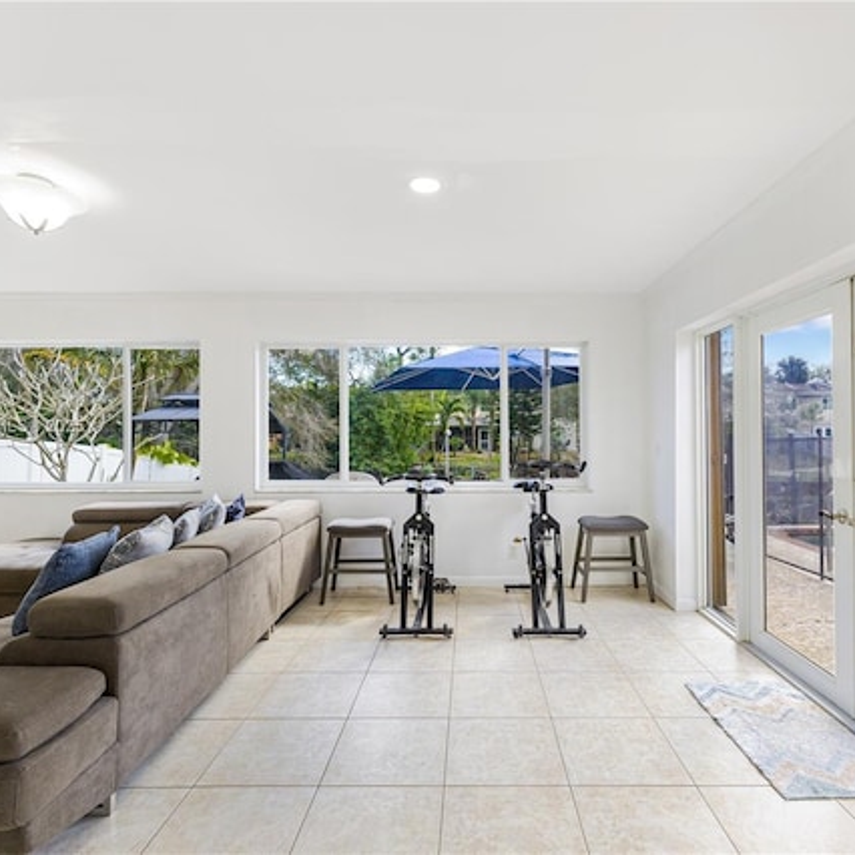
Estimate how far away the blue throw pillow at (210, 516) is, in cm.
352.7
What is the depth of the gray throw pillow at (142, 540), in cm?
260.5
